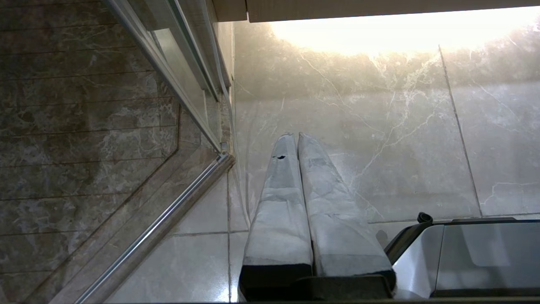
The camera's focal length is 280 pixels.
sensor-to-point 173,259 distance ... 57.6 cm
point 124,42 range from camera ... 67.4 cm
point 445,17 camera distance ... 75.1 cm
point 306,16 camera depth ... 49.4 cm
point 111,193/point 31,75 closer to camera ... point 111,193
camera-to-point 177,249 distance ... 58.2 cm
